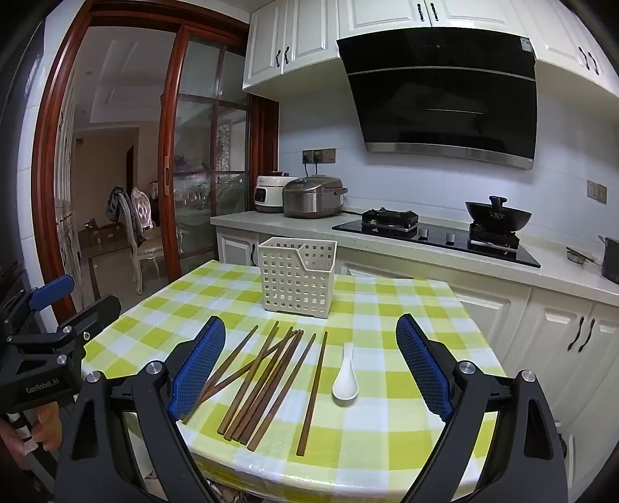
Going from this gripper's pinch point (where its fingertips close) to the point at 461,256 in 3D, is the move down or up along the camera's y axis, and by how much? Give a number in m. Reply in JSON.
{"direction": "up", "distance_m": 0.035}

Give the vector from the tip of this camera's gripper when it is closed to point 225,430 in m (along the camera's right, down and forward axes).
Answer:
(-0.106, 0.177, 0.093)

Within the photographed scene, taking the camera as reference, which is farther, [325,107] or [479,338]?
[325,107]

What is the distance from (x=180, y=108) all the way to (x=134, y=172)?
152.60 inches

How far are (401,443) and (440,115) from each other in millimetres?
1165

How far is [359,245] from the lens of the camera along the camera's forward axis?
2.583 ft

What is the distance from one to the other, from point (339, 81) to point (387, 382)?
1.456 meters

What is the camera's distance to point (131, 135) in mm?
3517

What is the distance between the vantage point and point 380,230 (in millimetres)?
921

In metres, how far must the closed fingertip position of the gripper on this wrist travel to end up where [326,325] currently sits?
0.350

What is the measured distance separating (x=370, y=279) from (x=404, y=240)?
0.205 metres

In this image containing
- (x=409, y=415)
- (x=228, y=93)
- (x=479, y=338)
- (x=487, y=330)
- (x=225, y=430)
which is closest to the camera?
(x=225, y=430)

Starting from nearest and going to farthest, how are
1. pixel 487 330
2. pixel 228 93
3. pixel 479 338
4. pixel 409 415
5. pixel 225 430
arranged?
pixel 225 430 → pixel 409 415 → pixel 479 338 → pixel 487 330 → pixel 228 93

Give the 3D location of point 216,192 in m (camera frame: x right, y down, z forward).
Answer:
(-0.637, -0.425, 1.482)

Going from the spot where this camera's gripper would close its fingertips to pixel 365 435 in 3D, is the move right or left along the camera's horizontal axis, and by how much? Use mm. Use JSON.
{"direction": "right", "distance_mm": 64}

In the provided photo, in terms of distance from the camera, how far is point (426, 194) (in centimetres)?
114.0

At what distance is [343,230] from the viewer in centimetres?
90.3

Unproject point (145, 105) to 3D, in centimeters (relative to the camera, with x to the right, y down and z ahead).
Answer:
(-323.0, -293.1, 311.8)

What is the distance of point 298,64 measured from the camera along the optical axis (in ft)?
3.188

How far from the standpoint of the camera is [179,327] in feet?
1.392

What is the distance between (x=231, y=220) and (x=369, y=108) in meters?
0.912

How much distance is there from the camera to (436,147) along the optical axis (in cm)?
95.8

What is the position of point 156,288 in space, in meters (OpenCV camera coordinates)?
(-1.646, 0.350, 2.152)

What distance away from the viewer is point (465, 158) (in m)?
0.961

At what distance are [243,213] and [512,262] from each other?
1.408 meters

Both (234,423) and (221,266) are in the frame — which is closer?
(234,423)

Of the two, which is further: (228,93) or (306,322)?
(228,93)
